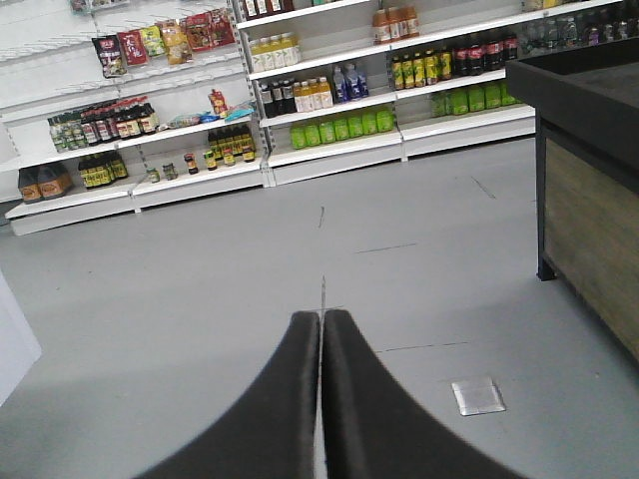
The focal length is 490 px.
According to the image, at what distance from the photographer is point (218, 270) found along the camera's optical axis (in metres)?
2.314

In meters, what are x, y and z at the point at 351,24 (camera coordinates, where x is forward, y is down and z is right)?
(3.278, -1.329, 0.234)

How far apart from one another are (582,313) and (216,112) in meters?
2.663

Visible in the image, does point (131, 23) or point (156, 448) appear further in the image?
point (131, 23)

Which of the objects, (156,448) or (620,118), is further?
(156,448)

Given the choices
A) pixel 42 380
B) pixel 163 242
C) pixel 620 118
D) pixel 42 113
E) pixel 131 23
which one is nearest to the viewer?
pixel 620 118

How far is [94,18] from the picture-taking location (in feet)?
10.684

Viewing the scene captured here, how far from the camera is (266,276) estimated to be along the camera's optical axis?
2.166 m

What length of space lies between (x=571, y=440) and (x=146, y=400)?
3.954 ft

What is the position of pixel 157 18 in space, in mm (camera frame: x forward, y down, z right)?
(3261, -1357, -1041)

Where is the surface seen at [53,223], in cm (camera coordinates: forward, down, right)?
(345.4, -1.6, -181.9)

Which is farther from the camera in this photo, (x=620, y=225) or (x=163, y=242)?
(x=163, y=242)

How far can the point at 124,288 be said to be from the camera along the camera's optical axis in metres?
2.344

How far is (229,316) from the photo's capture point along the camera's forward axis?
6.308 ft

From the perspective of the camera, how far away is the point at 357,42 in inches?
131.00

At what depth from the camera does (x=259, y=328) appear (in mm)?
1809

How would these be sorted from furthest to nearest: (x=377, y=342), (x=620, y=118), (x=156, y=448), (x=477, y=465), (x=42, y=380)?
(x=42, y=380)
(x=377, y=342)
(x=156, y=448)
(x=620, y=118)
(x=477, y=465)

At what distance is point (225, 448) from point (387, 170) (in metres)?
3.110

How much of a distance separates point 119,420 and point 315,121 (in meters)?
2.324

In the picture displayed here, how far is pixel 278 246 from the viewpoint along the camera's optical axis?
7.938ft

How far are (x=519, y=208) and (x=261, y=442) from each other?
240.2 cm

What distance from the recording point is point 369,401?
78 mm

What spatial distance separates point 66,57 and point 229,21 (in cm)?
113.6
